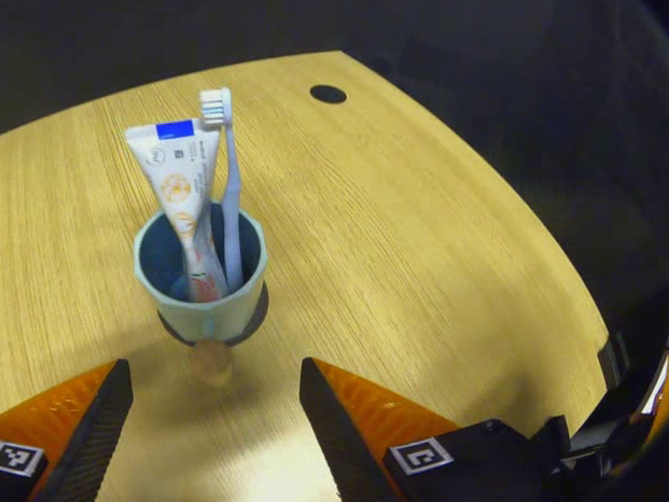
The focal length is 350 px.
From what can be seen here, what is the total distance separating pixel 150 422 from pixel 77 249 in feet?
0.632

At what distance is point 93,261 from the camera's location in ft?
0.826

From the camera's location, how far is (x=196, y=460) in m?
0.201

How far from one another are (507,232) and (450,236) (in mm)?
100

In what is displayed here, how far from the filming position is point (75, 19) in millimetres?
212

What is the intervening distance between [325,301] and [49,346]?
24.6 centimetres

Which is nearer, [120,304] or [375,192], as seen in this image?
[120,304]

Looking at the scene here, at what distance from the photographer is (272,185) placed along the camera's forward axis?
1.147 ft

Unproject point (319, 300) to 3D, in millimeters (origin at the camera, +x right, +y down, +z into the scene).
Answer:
(-12, 48, 299)

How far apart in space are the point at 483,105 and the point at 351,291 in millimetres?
408

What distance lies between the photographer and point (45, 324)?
210 millimetres

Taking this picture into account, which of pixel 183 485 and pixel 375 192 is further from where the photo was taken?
pixel 375 192

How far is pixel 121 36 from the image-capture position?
0.272 metres

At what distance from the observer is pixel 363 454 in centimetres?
8.5

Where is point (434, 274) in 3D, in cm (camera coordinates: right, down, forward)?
(10.5, 2.7, 34.4)

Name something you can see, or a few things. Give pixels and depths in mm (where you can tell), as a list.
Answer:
- coaster [255,318]
- desktop [442,272]: 348 mm

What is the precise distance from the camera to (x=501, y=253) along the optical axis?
38.4cm

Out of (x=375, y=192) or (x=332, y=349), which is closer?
(x=332, y=349)
